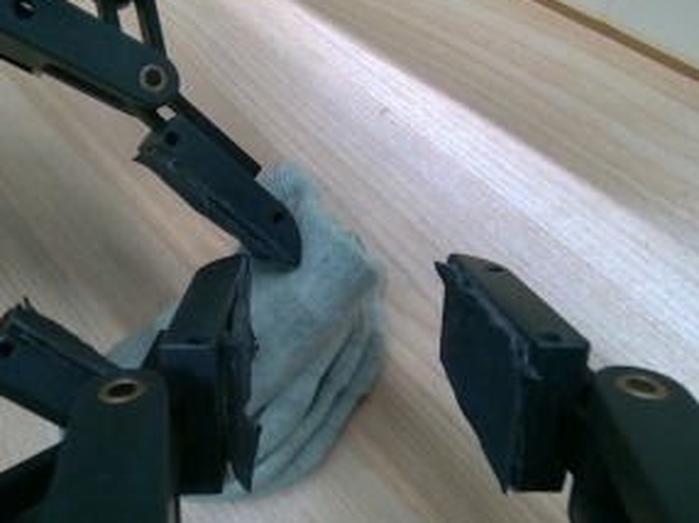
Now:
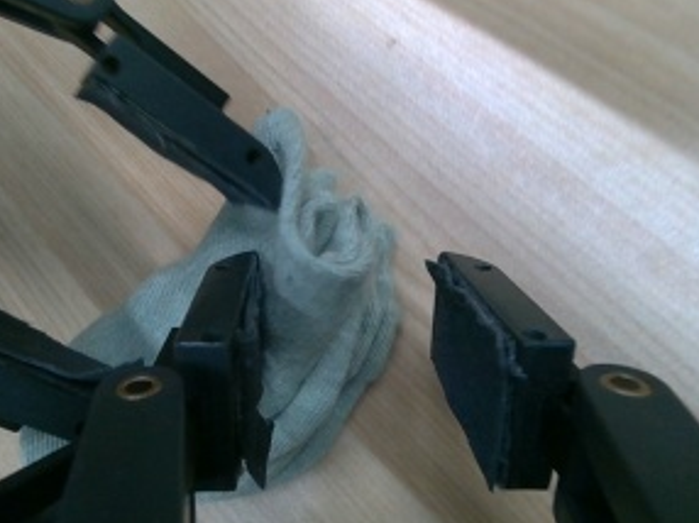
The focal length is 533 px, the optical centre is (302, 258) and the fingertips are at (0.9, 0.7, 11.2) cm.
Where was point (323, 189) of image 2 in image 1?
[325, 229]
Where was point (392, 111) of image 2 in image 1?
[384, 167]
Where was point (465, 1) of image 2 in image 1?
[446, 79]
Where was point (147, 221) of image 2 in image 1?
[167, 255]
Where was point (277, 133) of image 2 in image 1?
[287, 181]
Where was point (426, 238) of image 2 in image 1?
[412, 274]
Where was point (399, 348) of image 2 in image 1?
[386, 367]
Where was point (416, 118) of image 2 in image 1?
[404, 174]
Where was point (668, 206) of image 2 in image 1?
[615, 252]
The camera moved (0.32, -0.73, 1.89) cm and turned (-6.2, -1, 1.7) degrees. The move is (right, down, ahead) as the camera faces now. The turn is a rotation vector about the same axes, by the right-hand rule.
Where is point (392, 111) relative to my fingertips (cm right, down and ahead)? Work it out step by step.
Same point in image 1: (384, 167)
Lens distortion: small
With the camera's turn undone = (384, 167) rotated by (6.2, 1, -1.7) degrees = (392, 103)
Shift in y = 103 - 111 = -8 px, too small to triangulate
Estimated depth ≈ 13.4 cm
Right of the camera = (x - centre x) * depth / focal length = (392 - 302) * 13.4 / 533 = 2.3 cm
Down from the camera = (y - centre y) * depth / focal length = (111 - 258) * 13.4 / 533 = -3.7 cm
From the fingertips = (right, down, depth) - fingertips = (2.3, -3.7, 13.4) - (0.9, 0.7, 11.2) = (1.4, -4.4, 2.2) cm
If I closed now, would that point be between the fingertips? no
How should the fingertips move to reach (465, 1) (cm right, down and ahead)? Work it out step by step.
Same point in image 1: (446, 79)
Lens distortion: small
With the camera's turn undone = (446, 79) rotated by (6.2, 1, -1.7) degrees = (456, 6)
Shift in x = 456 - 465 = -9 px, too small to triangulate
Estimated depth ≈ 13.6 cm
Right of the camera = (x - centre x) * depth / focal length = (465 - 302) * 13.6 / 533 = 4.2 cm
Down from the camera = (y - centre y) * depth / focal length = (1 - 258) * 13.6 / 533 = -6.6 cm
From the fingertips = (right, down, depth) - fingertips = (4.2, -6.6, 13.6) - (0.9, 0.7, 11.2) = (3.3, -7.3, 2.4) cm
If I closed now, would that point be between the fingertips? no
